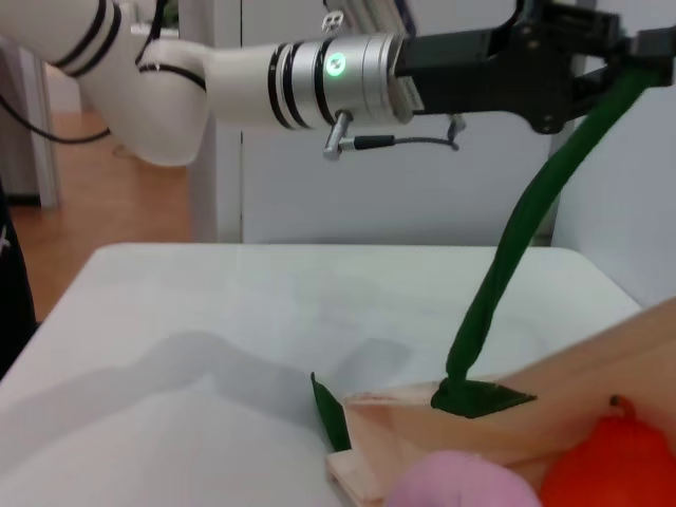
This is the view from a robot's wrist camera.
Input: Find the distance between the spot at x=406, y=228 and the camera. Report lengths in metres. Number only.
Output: 0.794
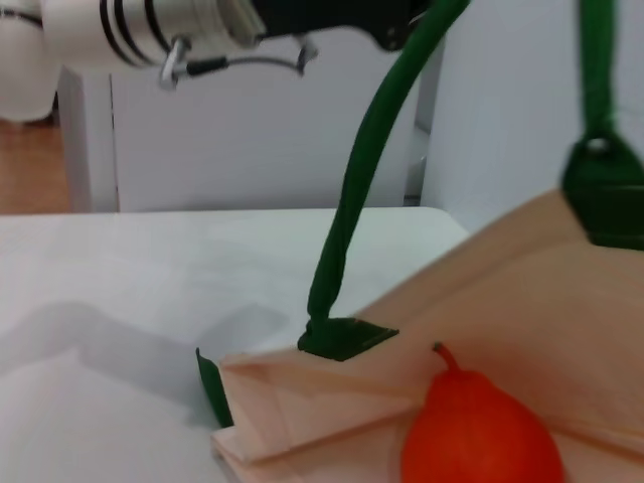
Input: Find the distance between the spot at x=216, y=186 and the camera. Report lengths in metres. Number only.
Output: 0.744
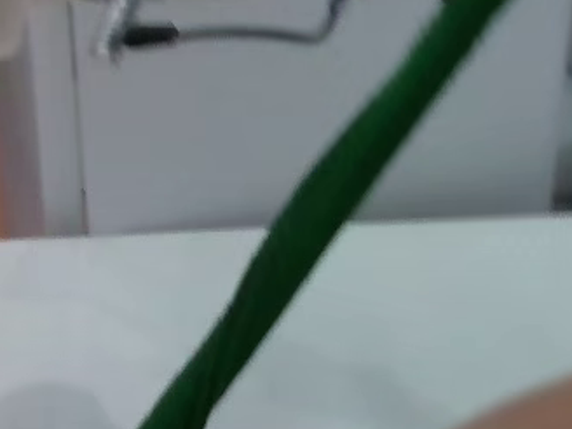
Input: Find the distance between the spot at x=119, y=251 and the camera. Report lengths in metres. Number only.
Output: 0.749
